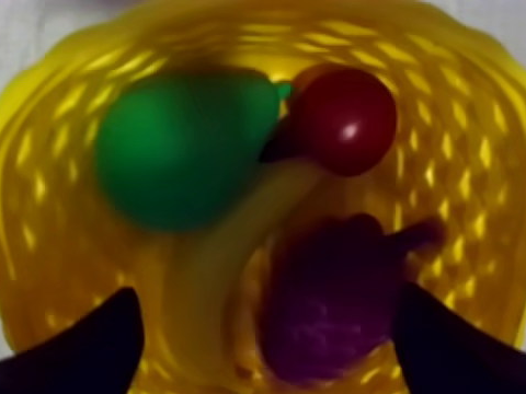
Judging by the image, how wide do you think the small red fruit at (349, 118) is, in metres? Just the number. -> 0.048
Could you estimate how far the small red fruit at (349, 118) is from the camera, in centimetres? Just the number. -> 17.0
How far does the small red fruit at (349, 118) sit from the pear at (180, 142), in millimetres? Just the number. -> 69
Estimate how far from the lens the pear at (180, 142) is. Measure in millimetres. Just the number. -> 144
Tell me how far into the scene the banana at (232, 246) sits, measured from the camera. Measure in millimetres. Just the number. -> 190
